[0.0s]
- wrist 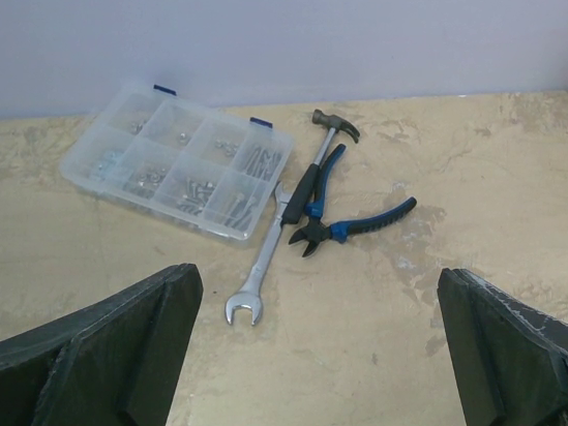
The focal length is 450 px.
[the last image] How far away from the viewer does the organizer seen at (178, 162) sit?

47.6 cm

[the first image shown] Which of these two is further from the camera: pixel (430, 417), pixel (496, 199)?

Pixel (496, 199)

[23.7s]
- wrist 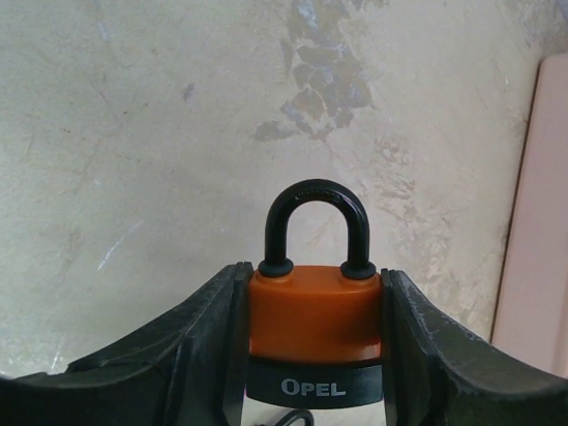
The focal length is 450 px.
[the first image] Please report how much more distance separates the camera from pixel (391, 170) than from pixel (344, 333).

10.2 cm

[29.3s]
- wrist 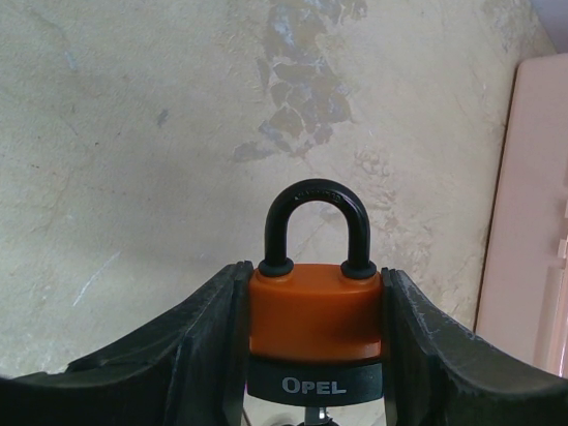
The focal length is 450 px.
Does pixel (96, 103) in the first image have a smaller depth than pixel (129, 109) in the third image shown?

No

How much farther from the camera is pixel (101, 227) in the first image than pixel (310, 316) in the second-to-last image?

34.5 cm

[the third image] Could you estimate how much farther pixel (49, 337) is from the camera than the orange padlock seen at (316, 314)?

12.1 cm

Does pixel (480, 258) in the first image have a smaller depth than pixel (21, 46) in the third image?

No

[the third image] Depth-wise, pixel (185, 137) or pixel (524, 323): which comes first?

Pixel (185, 137)

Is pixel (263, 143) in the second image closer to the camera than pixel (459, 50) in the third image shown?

Yes

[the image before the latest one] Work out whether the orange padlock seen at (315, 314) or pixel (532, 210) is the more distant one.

Pixel (532, 210)

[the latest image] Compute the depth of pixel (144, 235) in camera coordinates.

27.5 cm

